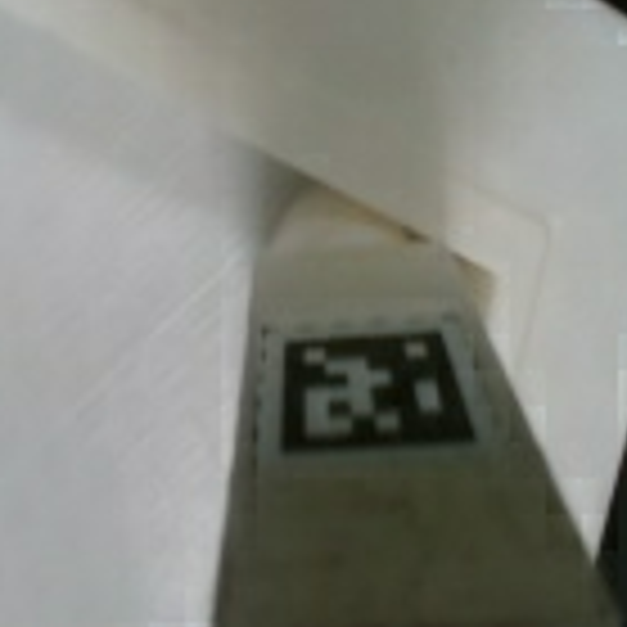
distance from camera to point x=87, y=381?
14.4 cm
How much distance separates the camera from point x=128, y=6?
10.6 cm
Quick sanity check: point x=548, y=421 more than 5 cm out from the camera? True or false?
true
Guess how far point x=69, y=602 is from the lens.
15.2 cm
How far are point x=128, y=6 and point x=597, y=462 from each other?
8.7 cm
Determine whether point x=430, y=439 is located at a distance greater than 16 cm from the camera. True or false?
false
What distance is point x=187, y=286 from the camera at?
14.1 cm
